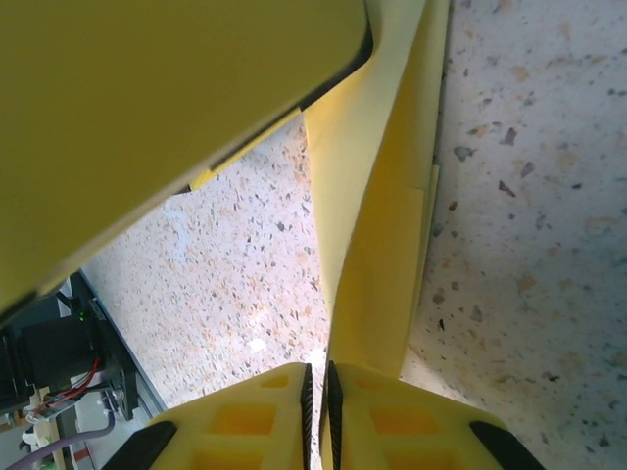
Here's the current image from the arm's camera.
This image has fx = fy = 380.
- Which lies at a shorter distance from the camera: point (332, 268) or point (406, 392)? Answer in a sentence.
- Point (406, 392) is the nearer one.
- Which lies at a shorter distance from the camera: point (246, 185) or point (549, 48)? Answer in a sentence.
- Point (549, 48) is the nearer one.
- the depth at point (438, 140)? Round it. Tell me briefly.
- Roughly 9 cm.
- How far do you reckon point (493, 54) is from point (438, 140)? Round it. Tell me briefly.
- About 2 cm apart.
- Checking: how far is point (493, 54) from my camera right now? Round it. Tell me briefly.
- 7 cm.
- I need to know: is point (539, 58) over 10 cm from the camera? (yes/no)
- no
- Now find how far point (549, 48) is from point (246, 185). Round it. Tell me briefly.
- Around 11 cm, point to point.
